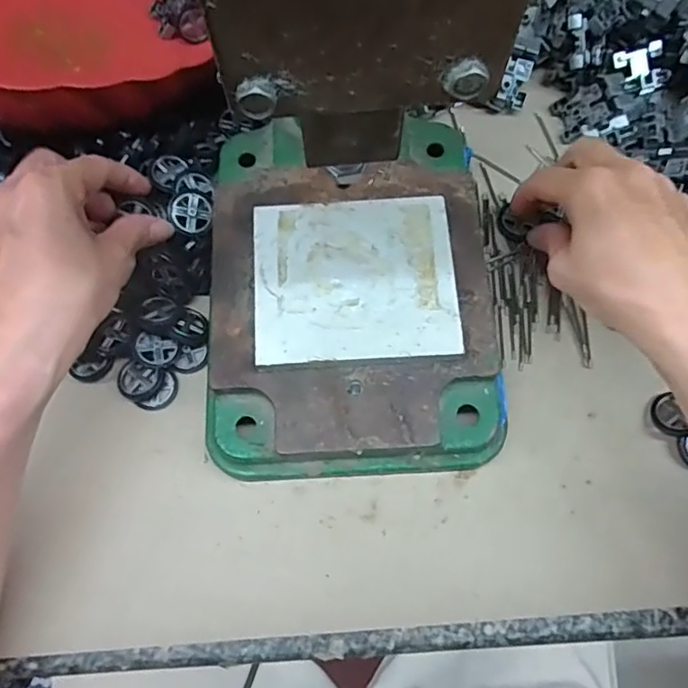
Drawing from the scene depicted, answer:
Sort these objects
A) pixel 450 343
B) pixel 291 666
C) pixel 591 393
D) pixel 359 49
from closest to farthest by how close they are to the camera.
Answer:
pixel 359 49
pixel 450 343
pixel 591 393
pixel 291 666

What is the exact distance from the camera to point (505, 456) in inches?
12.76

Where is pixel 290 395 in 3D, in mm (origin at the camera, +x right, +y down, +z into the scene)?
(-28, 27, 296)

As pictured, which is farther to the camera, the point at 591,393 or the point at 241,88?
the point at 591,393

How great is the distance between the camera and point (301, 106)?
15.8 cm

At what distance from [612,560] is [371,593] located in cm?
13.0

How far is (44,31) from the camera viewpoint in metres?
0.39

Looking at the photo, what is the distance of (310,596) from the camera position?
0.984 feet

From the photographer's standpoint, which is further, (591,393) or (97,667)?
(591,393)

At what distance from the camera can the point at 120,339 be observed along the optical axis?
1.094 ft

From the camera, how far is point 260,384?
0.30m

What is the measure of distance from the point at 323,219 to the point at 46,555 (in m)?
0.24

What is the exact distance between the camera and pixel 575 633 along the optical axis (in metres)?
0.29

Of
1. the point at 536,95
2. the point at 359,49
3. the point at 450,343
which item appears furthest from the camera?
the point at 536,95

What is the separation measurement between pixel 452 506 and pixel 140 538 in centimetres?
17.2

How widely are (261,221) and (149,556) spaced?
0.19 m

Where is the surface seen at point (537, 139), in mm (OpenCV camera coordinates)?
(134, -142, 395)

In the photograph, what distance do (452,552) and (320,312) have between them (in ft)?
0.48

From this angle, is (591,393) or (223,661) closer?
(223,661)

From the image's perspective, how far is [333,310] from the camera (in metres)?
0.30

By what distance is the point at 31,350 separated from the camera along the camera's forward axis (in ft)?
0.82

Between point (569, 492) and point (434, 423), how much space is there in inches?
3.66

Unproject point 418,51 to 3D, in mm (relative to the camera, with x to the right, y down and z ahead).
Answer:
(19, -74, 143)
